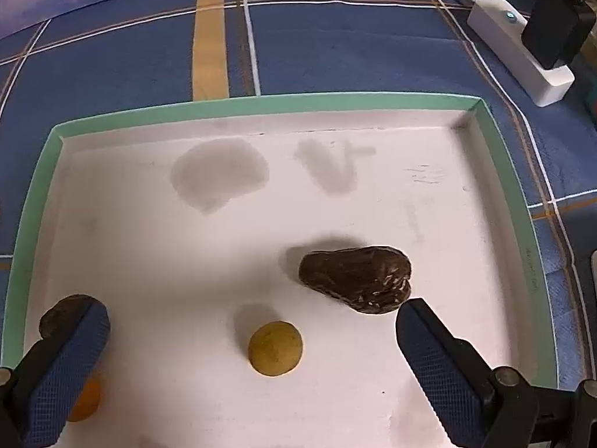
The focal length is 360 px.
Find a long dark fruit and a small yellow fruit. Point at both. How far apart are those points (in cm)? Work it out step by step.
Long dark fruit: pixel (355, 279), depth ≈ 15.6 cm
Small yellow fruit: pixel (275, 349), depth ≈ 14.9 cm
Difference in the image plane ≈ 4.8 cm
Depth difference = 15.6 − 14.9 = 0.7 cm
Distance = √(difference in the image plane² + depth difference²) = √(4.8² + 0.7²) = 4.9 cm
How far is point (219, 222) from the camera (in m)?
0.202
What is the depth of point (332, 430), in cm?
14.6
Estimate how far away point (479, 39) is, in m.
0.258
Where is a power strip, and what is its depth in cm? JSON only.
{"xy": [519, 57], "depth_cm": 22.3}
